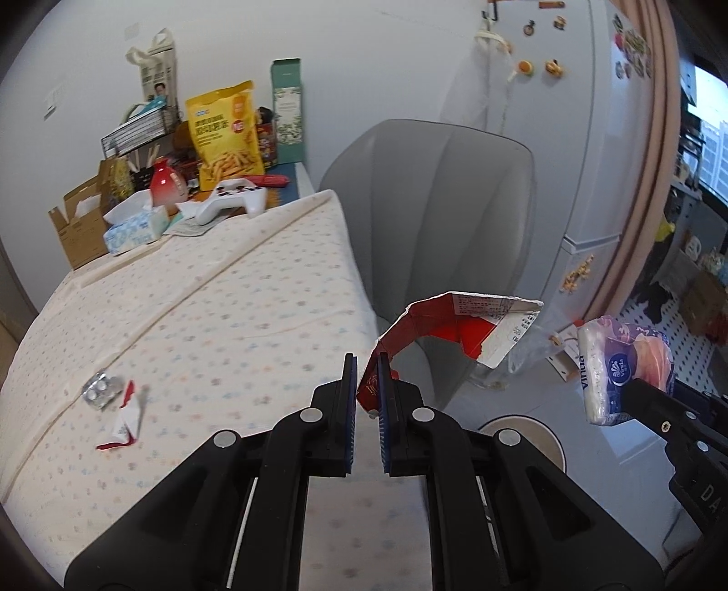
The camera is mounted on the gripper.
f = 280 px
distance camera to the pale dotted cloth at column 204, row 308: 300 millimetres.
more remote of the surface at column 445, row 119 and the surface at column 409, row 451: The surface at column 445, row 119.
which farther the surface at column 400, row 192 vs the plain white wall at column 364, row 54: The plain white wall at column 364, row 54.
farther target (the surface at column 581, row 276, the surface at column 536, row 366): The surface at column 536, row 366.
